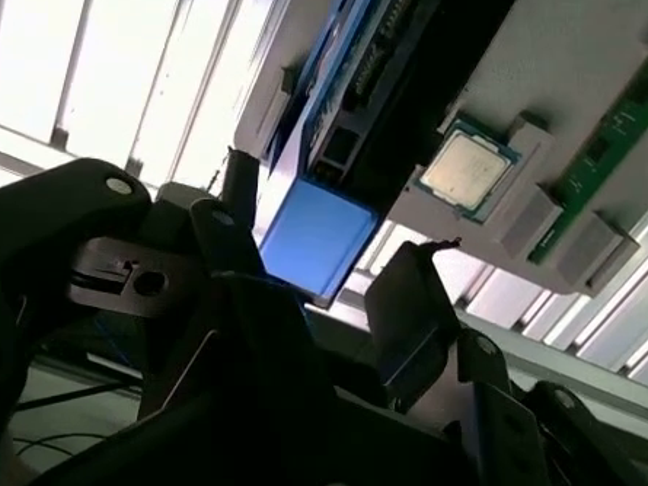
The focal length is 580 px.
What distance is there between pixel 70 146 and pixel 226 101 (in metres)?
0.085

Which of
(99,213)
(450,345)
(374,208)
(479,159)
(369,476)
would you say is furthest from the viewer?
(479,159)

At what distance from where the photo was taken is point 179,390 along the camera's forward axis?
0.090 metres

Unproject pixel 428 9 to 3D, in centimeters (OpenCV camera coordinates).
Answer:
(2.1, -4.8, 12.1)

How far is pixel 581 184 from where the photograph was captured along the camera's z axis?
0.277 metres

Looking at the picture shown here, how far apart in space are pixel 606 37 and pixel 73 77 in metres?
0.244

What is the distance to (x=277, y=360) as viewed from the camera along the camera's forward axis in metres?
0.078

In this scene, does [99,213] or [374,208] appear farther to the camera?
[374,208]

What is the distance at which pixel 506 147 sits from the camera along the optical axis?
28.2 centimetres

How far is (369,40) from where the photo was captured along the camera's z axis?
12.8 centimetres

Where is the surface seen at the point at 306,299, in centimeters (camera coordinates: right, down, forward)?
(-0.5, 1.5, 15.0)

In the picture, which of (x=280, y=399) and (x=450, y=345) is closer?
(x=280, y=399)

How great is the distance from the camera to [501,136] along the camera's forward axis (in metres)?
0.285

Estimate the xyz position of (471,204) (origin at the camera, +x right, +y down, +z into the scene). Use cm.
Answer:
(7.2, -1.9, 29.1)

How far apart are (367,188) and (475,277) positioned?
0.209 m

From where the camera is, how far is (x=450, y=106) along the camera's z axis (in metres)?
0.130

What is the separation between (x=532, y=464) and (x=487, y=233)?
0.754ft

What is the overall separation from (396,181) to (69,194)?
0.074 m

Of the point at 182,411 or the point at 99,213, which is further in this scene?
the point at 99,213

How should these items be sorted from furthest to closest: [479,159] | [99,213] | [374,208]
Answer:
[479,159] → [374,208] → [99,213]

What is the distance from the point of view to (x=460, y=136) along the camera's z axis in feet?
0.905

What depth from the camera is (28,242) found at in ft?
0.260
